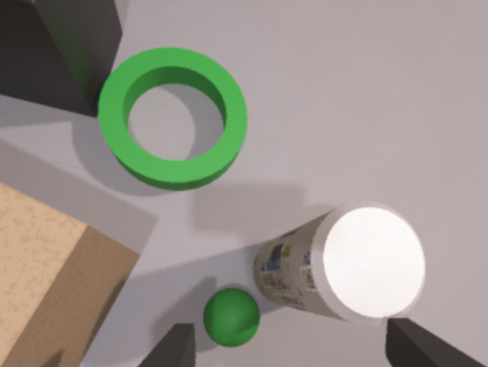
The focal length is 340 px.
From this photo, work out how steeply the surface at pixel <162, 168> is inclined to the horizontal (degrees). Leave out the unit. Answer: 0
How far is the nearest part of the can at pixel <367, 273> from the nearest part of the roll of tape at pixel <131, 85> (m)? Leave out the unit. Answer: 0.065
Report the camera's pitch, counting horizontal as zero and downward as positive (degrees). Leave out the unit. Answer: 71
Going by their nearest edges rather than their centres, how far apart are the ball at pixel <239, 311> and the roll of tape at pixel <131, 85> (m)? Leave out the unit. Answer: 0.080
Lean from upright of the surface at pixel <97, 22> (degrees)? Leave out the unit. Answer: 0
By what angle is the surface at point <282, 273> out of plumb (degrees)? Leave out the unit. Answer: 0
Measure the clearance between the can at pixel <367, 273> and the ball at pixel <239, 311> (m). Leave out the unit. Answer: 0.009
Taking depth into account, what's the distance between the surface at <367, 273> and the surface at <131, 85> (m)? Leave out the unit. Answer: 0.213
